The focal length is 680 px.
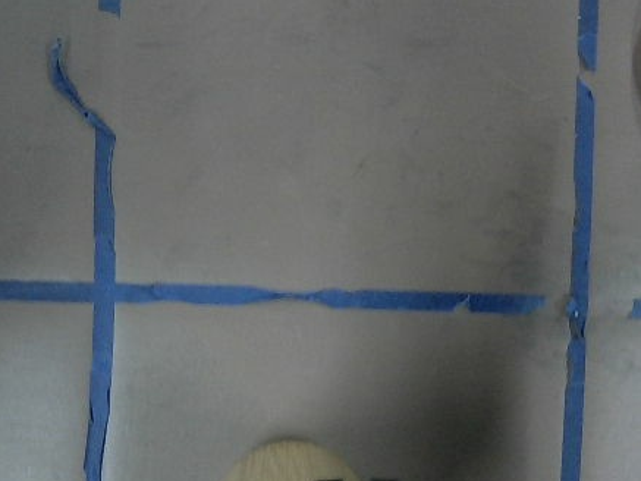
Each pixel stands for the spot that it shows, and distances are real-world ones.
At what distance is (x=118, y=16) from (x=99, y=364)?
0.551 feet

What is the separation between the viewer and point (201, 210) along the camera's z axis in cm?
33.1

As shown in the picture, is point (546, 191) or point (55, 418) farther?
point (546, 191)

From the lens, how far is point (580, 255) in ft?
1.13

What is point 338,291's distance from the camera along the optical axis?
13.19 inches

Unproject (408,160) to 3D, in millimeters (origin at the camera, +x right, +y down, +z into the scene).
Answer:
(44, -39, 339)

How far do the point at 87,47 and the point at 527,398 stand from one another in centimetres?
27.7

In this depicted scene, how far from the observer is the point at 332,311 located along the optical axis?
33.5 centimetres

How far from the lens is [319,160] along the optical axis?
336 mm

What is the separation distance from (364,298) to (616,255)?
0.13 metres

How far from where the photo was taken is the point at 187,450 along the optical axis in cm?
32.8

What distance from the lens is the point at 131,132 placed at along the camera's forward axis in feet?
1.08

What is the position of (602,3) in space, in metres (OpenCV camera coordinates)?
(0.142, -0.119, 0.348)

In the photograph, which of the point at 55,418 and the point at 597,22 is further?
the point at 597,22

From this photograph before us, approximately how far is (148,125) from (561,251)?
0.701 ft

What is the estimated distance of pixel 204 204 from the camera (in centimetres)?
33.1

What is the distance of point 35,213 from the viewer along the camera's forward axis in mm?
325

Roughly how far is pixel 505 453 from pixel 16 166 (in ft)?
0.92

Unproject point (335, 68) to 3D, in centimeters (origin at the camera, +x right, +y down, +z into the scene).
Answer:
(0.7, -8.4, 33.7)

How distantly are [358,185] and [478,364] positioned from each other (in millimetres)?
108
